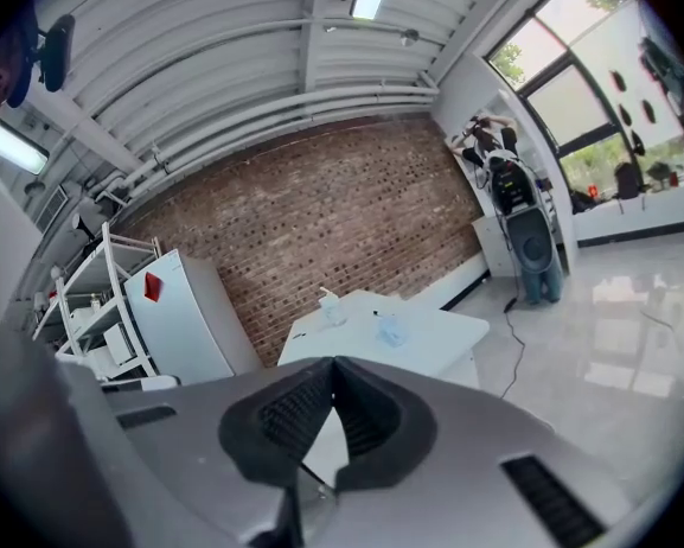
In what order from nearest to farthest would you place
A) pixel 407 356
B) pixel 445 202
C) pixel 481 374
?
pixel 407 356 → pixel 481 374 → pixel 445 202

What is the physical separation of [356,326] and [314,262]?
3.422ft

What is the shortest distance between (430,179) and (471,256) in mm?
1158

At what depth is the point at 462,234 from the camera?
2131 millimetres

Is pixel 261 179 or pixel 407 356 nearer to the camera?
pixel 407 356

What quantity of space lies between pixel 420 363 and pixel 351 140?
234.6 cm

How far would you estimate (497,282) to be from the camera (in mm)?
1889

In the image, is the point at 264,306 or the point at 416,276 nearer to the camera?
the point at 264,306

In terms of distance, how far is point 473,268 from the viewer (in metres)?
2.141

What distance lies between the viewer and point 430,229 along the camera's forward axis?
6.630 ft

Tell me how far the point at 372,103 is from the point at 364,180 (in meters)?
1.114

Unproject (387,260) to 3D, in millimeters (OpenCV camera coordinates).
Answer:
(479, -143, 1878)

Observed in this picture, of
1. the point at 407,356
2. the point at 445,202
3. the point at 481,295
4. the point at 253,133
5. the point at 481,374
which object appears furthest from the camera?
the point at 445,202

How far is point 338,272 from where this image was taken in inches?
69.45

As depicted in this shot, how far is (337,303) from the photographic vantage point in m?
0.892

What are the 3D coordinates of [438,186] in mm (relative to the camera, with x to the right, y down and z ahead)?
(1278, -1143, 2088)

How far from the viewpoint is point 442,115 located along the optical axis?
203.4 centimetres

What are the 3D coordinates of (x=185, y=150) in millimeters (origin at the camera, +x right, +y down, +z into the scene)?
(-1538, -1222, 1199)

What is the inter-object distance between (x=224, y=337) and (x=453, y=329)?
4.284 feet

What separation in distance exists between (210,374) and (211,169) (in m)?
1.983

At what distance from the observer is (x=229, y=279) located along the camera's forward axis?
1.540 meters

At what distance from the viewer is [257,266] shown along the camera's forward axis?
5.261 ft

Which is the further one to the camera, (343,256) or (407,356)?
(343,256)
